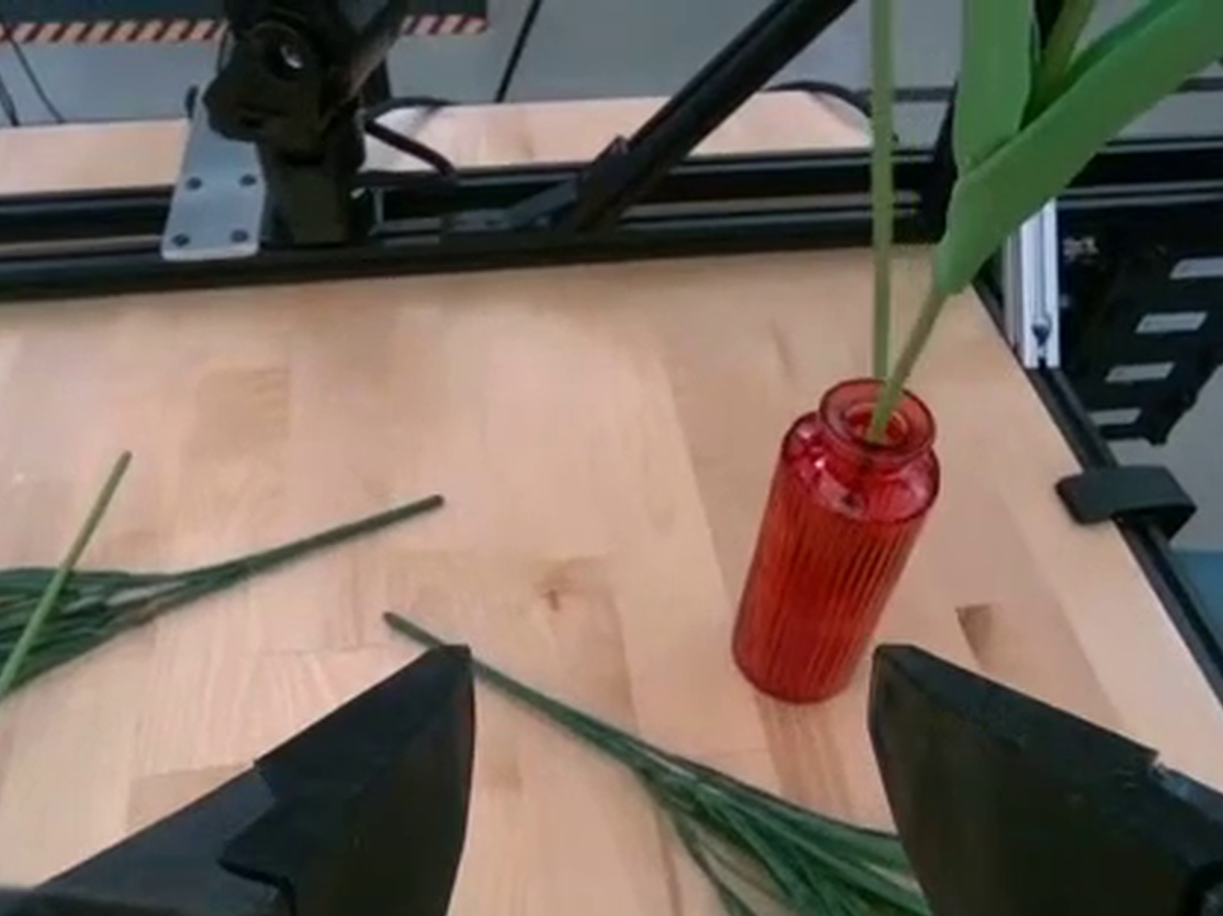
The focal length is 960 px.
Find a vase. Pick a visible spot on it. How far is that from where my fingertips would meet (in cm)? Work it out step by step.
Where the fingertips would meet: pixel (676, 706), depth ≈ 11.0 cm
Vase: pixel (853, 484), depth ≈ 29.3 cm
Ahead = object depth - fingertip depth = 29.3 - 11.0 = 18.3 cm
Right of the fingertips ≈ 7.1 cm
Down from the fingertips ≈ -3.6 cm
Straight-line distance = √(ahead² + right² + down²) = √(18.3² + 7.1² + (-3.6)²) = 20.0 cm
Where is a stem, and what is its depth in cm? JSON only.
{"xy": [938, 296], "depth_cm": 22.0}
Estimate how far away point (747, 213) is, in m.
0.551
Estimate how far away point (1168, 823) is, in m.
0.065
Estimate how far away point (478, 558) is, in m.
0.414
